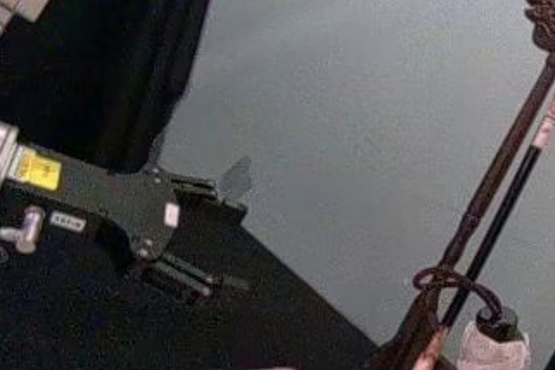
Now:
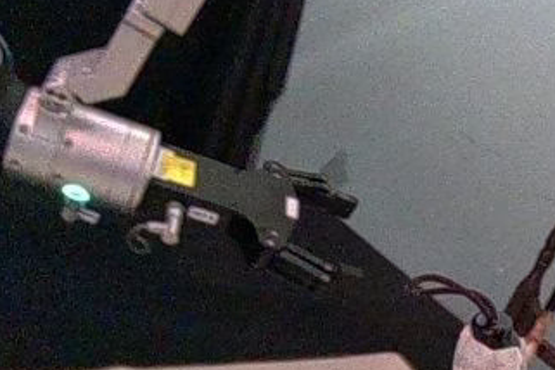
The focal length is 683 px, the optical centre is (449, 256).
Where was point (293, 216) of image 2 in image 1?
[172, 224]
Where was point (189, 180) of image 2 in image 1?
[51, 183]
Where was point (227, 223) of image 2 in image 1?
[95, 231]
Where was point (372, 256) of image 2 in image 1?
[272, 267]
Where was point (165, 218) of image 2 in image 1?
[21, 224]
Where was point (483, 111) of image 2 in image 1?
[388, 120]
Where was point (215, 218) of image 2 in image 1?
[81, 225]
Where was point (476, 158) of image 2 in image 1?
[380, 167]
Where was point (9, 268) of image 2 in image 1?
out of view
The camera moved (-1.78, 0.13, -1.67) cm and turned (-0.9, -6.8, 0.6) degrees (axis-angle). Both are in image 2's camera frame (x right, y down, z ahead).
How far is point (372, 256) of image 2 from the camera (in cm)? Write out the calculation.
Same point in image 1: (272, 267)
Lens distortion: small
With the camera's turn undone = (272, 267) rotated by (0.9, 6.8, -0.6) degrees = (356, 258)
Shift in x = 356 − 372 = -16 px
Pixels from centre = 356 − 449 = -93 px
Depth = (focal length × move right − pixels from centre × move ahead) / shift = (683 × (-1.78) − (-93) × (-1.67)) / (-16) = (-1215.74 − 155.31) / (-16) = -1371.05 / (-16) = 85.7 cm
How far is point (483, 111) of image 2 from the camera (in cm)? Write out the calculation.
Same point in image 1: (388, 120)
Lens distortion: small
With the camera's turn undone = (388, 120) rotated by (0.9, 6.8, -0.6) degrees = (468, 110)
Shift in x = 468 − 483 = -15 px
Pixels from centre = 468 − 449 = 19 px
Depth = (focal length × move right − pixels from centre × move ahead) / shift = (683 × (-1.78) − 19 × (-1.67)) / (-15) = (-1215.74 − (-31.73)) / (-15) = -1184.01 / (-15) = 78.9 cm
